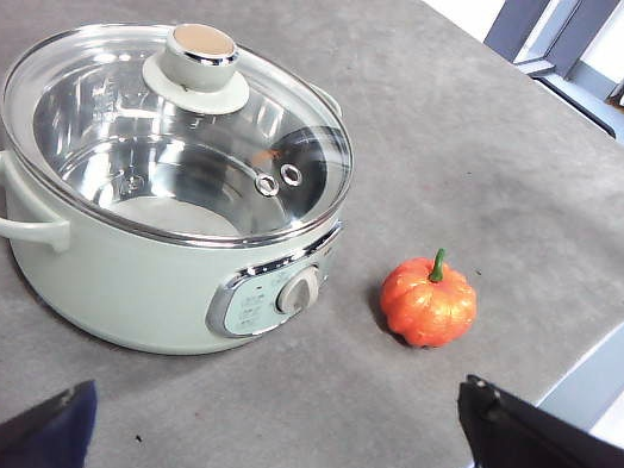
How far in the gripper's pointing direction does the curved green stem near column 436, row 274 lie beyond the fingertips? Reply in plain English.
The approach-axis offset between the TCP and the curved green stem near column 436, row 274 is 12.6 inches.

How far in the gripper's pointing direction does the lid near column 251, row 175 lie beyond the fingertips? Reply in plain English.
The approach-axis offset between the TCP and the lid near column 251, row 175 is 14.4 inches.

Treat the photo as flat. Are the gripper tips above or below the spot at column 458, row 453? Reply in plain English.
In the photo, the gripper tips are above the spot at column 458, row 453.

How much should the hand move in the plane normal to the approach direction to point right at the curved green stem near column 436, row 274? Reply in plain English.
The alignment correction needed for the curved green stem near column 436, row 274 in the tool frame is 5.2 inches to the right and 3.1 inches down.

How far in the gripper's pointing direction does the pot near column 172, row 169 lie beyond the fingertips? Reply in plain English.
The approach-axis offset between the TCP and the pot near column 172, row 169 is 14.9 inches.

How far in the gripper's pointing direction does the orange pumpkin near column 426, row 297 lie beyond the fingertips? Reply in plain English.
The approach-axis offset between the TCP and the orange pumpkin near column 426, row 297 is 11.9 inches.

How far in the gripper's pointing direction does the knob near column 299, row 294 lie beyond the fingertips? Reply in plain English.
The approach-axis offset between the TCP and the knob near column 299, row 294 is 9.2 inches.

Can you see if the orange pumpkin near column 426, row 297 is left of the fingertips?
Nope.

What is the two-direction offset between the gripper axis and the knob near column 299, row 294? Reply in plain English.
In the end effector's frame, pointing the fingers straight at the knob near column 299, row 294 calls for a shift of 0.5 inches to the right and 2.6 inches down.

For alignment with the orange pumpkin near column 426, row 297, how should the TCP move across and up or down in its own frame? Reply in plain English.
The in-plane displacement from the gripper axis to the orange pumpkin near column 426, row 297 amounts to 4.8 inches to the right and 3.7 inches down.

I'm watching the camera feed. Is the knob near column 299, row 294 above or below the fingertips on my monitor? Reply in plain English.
In the picture, the knob near column 299, row 294 is above the fingertips.

